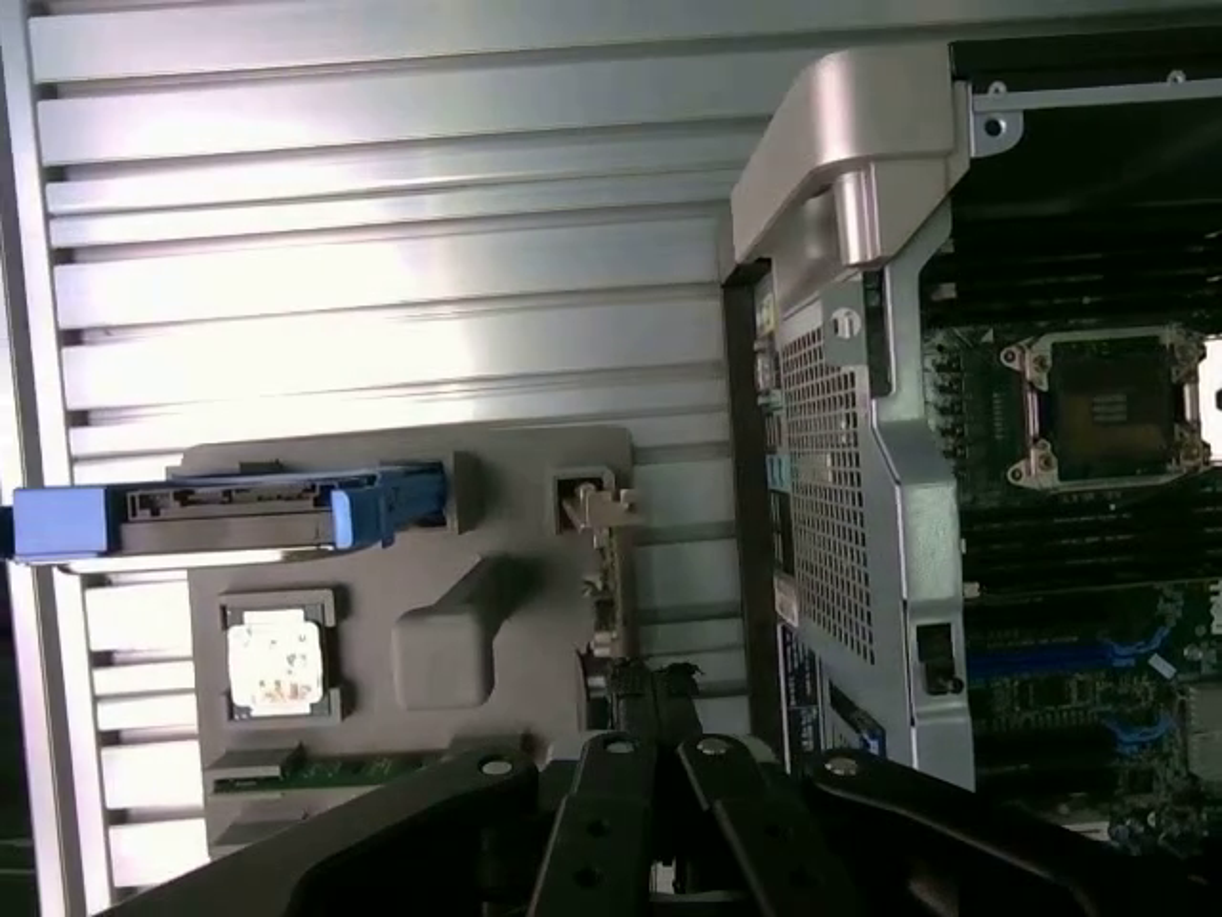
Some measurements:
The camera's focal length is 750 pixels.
- the CPU socket seen at <1110, 396> z distance from camera: 35.3 centimeters.
- the CPU socket seen at <1110, 396> aperture needed: 8.2 centimeters.
